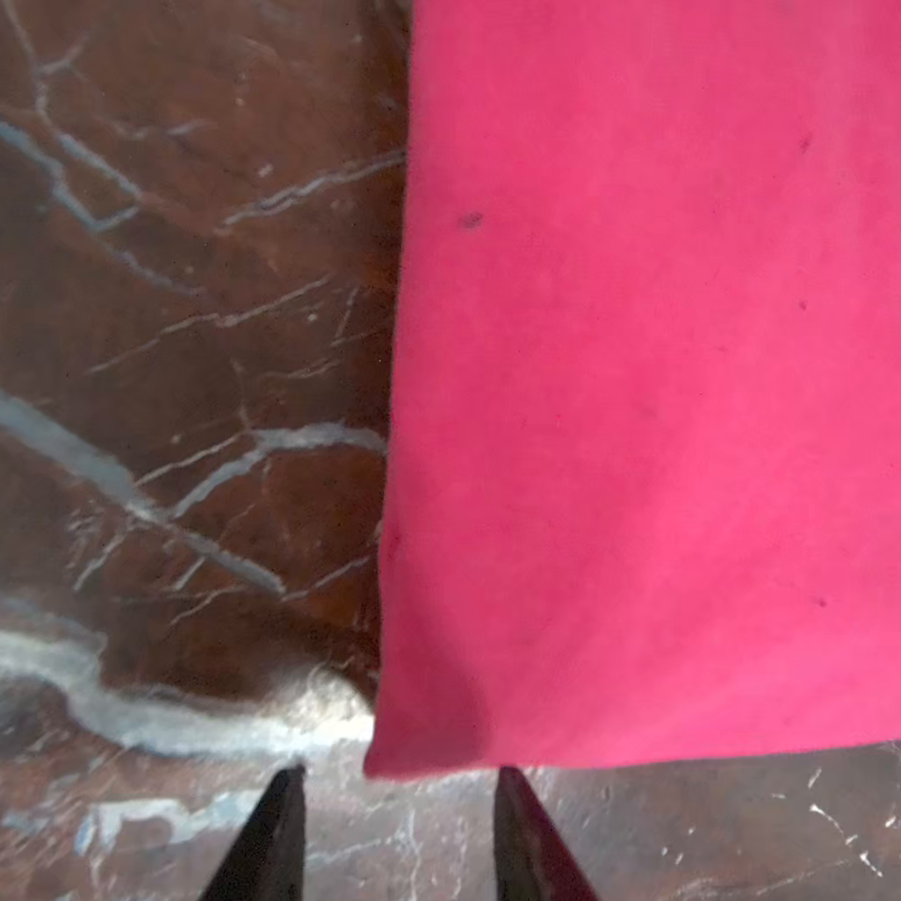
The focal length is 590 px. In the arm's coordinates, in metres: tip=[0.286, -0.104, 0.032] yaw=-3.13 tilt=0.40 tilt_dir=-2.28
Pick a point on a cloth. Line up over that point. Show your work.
Cloth: pixel (818, 335)
Where the gripper would land: (357, 717)
Error right in the image ≈ 0.091 m
Error up in the image ≈ 0.070 m
Image right, in the arm's axes = (cos(yaw), sin(yaw)) = (cos(-3.13), sin(-3.13)) = (-1.000, -0.012)
Image up, in the arm's axes = (-sin(yaw), cos(yaw)) = (0.012, -1.000)
Move = error right * image right + error up * image up = 0.091 * (-1.000, -0.012) + 0.070 * (0.012, -1.000) = (-0.090, -0.071) m
Goal = tip + move = (0.286, -0.104) + (-0.090, -0.071) = (0.196, -0.175) m
Length of the move = sqrt((-0.090)^2 + (-0.071)^2) = 0.115 m
Lined up to begin with (within 0.02 m)? 0.115 >= 0.02, so no
